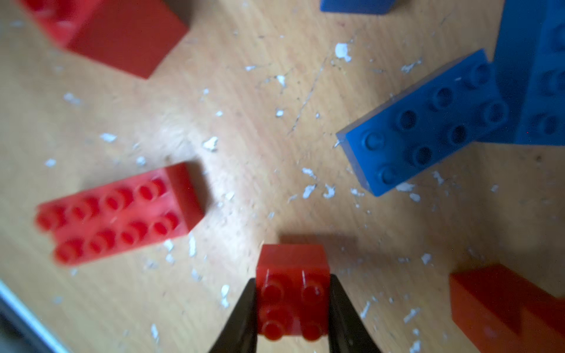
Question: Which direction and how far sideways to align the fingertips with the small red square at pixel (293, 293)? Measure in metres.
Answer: Around 0.003 metres to the right.

